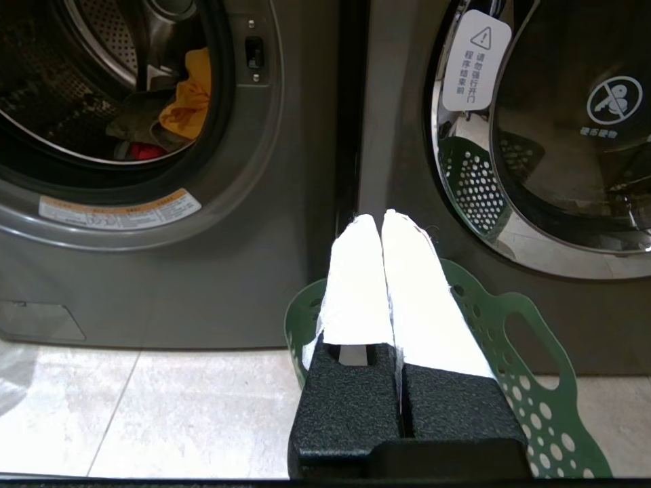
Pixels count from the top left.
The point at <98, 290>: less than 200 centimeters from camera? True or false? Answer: true
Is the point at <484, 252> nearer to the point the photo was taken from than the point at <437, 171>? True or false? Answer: false
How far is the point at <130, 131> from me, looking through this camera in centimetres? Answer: ~81.7 centimeters
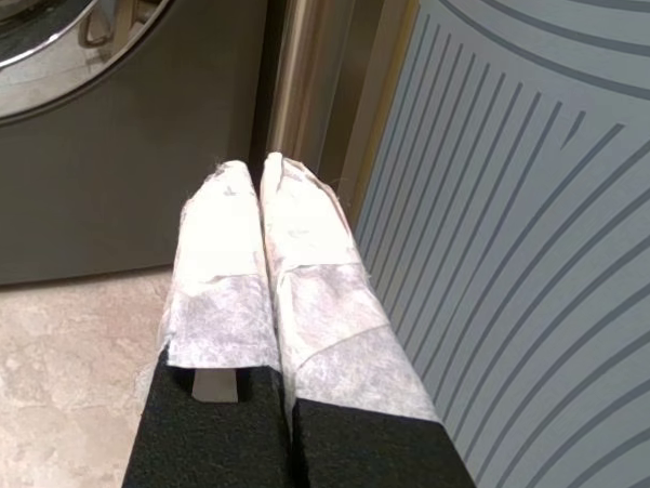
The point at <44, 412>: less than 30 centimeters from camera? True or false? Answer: false
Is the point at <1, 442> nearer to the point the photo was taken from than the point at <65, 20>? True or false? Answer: false
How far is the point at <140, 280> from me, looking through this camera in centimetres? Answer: ~90.6 centimeters
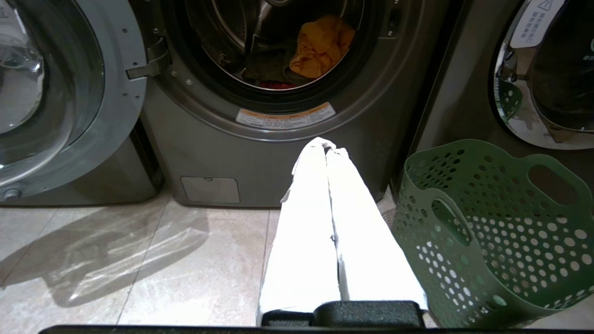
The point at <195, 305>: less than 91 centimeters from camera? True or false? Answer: true
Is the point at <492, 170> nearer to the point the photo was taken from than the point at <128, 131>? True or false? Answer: false
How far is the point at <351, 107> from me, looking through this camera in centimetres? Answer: ~70.4 centimeters
